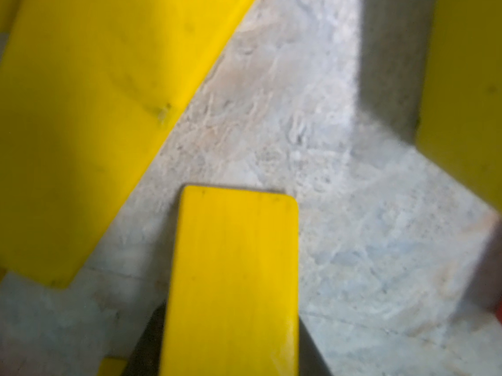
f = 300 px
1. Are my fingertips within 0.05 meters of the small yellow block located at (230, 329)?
Yep.
